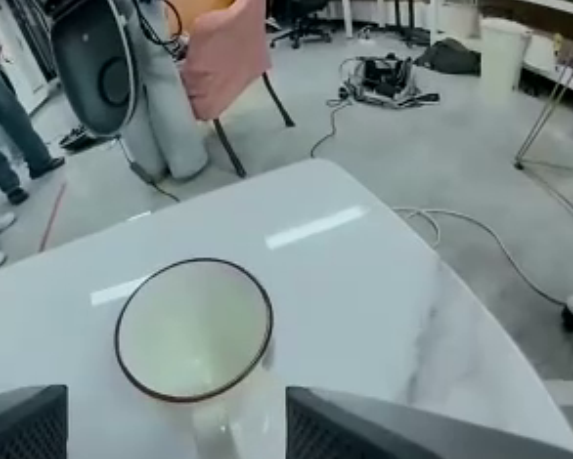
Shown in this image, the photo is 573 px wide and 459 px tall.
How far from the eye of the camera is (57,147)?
5.781 feet

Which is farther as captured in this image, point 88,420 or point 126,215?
point 126,215

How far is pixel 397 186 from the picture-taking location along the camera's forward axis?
3.442 ft

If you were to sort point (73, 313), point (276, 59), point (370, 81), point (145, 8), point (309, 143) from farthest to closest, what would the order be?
1. point (276, 59)
2. point (370, 81)
3. point (309, 143)
4. point (145, 8)
5. point (73, 313)

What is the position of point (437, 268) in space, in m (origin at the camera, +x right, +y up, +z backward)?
(0.132, -0.032, -0.265)

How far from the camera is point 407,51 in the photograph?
96.55 inches

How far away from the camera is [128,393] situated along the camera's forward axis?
18.4 cm

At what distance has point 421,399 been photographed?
187 millimetres

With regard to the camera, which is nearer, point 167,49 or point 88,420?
point 88,420

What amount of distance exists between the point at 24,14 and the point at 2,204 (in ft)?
17.740

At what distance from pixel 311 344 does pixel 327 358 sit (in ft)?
0.050

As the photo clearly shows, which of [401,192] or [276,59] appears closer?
[401,192]

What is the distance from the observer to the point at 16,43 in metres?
3.080

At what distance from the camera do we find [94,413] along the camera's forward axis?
0.553 ft

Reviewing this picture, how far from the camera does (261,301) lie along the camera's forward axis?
136mm

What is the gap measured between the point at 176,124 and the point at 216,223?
32.98 inches

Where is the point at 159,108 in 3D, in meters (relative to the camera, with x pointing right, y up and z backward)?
(-0.424, 0.444, -0.945)

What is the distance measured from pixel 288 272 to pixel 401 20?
3.627 metres

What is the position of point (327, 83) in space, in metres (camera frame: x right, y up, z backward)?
(0.309, 0.947, -1.928)

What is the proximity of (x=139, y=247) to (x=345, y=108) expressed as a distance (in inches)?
59.68

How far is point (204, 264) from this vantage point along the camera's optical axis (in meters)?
0.145

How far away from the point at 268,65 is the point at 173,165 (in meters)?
0.629

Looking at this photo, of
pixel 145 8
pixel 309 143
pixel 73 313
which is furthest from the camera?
pixel 309 143
